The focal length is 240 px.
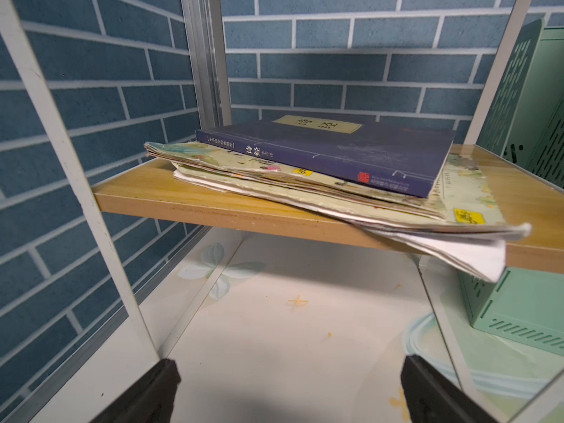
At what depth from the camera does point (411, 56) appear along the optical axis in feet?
1.16

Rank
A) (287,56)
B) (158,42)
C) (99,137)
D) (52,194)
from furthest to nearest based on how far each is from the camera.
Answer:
1. (287,56)
2. (158,42)
3. (99,137)
4. (52,194)

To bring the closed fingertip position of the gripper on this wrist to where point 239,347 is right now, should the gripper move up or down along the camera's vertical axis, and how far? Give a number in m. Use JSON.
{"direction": "down", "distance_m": 0.073}

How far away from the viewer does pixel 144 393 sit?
0.226ft

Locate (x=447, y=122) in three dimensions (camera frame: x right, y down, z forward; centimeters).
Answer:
(26.6, -13.3, 37.5)

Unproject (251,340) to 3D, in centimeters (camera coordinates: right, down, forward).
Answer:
(-3.1, 12.5, 23.9)

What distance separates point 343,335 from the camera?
24.1 cm

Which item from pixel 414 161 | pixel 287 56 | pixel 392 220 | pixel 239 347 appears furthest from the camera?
pixel 287 56

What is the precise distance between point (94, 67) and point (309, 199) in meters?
0.31

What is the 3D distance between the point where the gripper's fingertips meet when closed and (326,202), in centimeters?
7.0

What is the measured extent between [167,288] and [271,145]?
23.6 centimetres

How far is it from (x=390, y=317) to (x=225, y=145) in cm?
24.1

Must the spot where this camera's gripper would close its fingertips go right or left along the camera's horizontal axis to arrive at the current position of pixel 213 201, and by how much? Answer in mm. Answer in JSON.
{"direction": "left", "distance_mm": 44}

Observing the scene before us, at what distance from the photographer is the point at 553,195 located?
0.14 metres

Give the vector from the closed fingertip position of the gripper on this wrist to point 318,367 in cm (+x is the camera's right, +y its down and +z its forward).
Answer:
(3.0, 8.2, 12.2)

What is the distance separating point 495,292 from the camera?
221 mm

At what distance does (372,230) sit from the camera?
0.11 metres

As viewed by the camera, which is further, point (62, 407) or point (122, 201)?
point (62, 407)

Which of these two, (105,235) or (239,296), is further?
(239,296)

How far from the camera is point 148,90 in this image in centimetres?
35.1

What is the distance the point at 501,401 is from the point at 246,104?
501 mm

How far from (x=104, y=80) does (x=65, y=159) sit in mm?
217

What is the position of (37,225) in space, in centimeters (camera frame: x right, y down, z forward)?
(-24.3, 1.3, 24.5)

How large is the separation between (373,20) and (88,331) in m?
0.56

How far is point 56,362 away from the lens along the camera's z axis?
27.4 cm

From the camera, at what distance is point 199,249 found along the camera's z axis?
373mm
